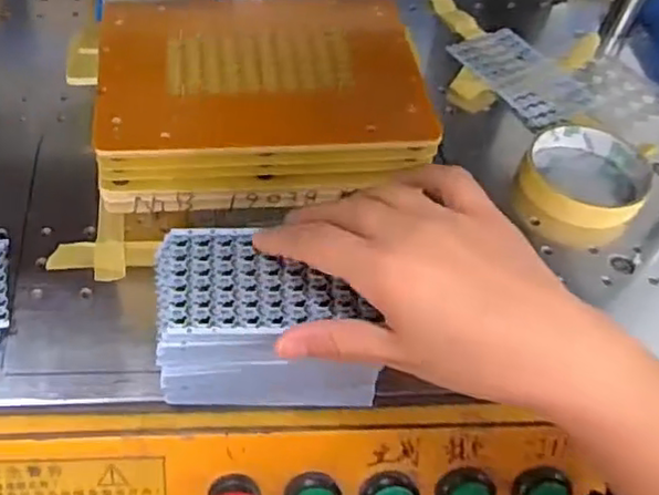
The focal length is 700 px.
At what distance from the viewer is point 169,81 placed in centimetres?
41.8

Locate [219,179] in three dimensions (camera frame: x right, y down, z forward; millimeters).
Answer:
(-67, -40, 416)

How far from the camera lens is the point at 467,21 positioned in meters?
0.649

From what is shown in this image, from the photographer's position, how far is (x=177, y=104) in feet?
1.345

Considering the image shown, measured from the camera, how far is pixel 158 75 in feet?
1.379

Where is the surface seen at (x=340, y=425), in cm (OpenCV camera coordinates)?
(0.4, 9.9, 39.5)

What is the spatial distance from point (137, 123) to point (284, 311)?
145 mm

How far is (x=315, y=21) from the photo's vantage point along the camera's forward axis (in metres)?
0.472

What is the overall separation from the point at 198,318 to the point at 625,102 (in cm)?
41.8

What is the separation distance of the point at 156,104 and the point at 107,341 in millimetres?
145

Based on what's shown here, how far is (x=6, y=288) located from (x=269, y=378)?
0.559 feet

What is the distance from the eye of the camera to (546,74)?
613 mm

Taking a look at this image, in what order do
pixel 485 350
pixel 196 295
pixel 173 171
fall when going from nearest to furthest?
pixel 485 350 → pixel 196 295 → pixel 173 171

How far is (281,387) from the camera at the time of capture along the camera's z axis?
39.0cm

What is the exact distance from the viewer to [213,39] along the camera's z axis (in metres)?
0.450

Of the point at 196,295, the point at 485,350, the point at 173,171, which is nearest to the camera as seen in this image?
the point at 485,350

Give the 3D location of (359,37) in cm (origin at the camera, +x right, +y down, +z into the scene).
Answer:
(1.6, -13.5, 46.7)

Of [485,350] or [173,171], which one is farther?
[173,171]

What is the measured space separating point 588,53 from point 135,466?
1.605 feet

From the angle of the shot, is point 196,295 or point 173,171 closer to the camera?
point 196,295

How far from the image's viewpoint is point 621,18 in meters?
0.656

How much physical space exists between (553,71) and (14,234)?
17.37 inches
